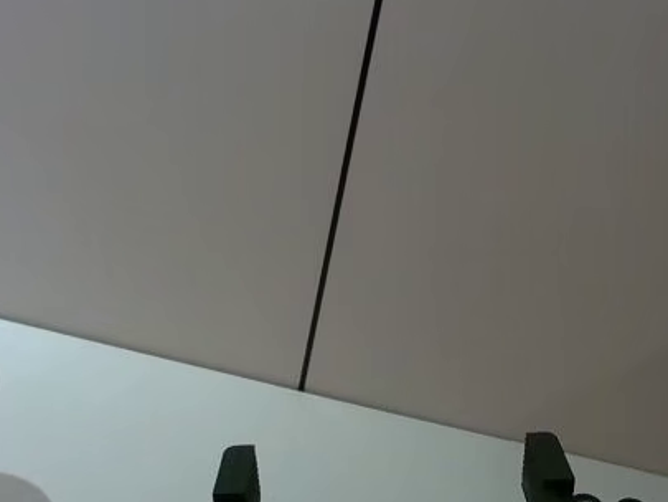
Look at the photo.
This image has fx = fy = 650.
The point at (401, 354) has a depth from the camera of 46 cm.
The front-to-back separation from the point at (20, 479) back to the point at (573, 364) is 6 cm.
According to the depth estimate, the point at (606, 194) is 38 cm from the camera.
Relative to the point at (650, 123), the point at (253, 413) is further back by 10 cm.
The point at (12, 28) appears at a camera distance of 40 cm.
